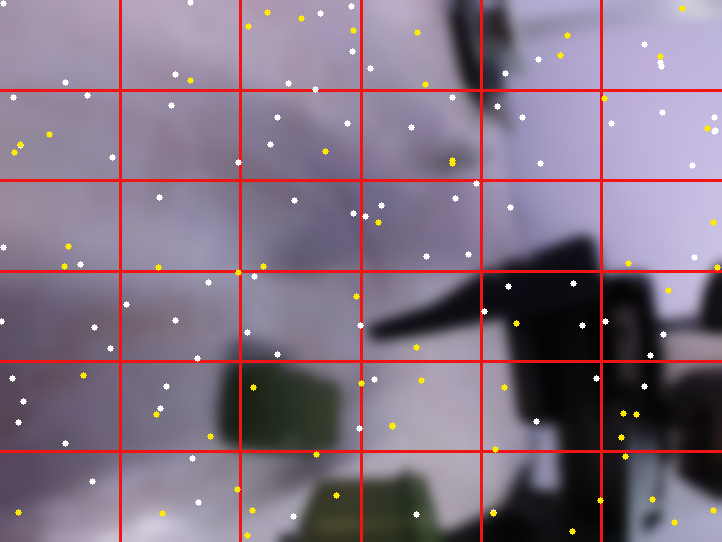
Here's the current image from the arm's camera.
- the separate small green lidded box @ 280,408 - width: 2.9 cm.
